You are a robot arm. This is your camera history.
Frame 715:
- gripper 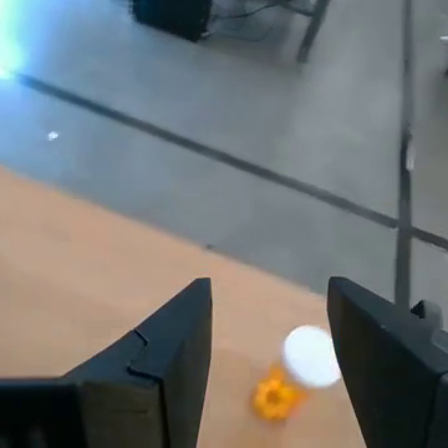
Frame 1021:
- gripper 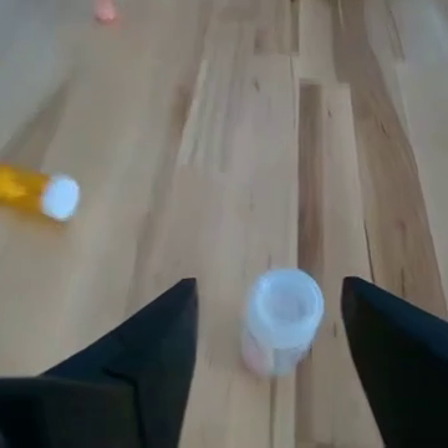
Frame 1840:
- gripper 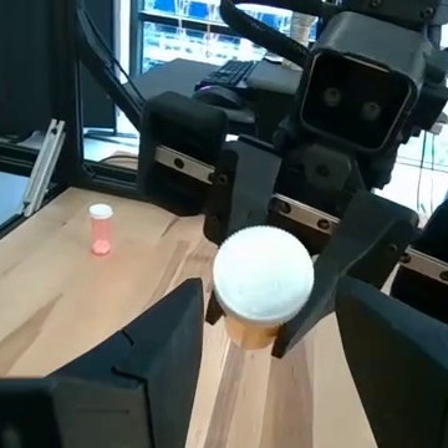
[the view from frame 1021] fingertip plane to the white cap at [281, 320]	4.2cm
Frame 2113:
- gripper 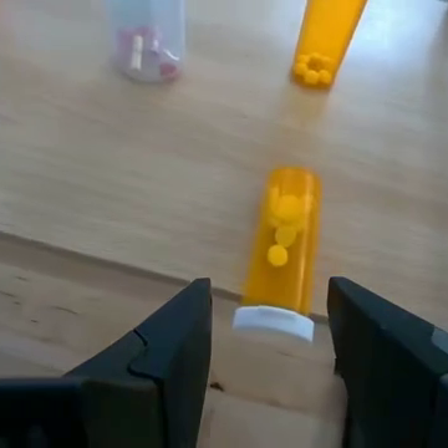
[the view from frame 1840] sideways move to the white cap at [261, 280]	left 0.5cm
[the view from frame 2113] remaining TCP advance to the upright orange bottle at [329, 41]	9.3cm
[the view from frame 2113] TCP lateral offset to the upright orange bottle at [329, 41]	right 2.8cm
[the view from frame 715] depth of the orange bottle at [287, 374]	16.8cm
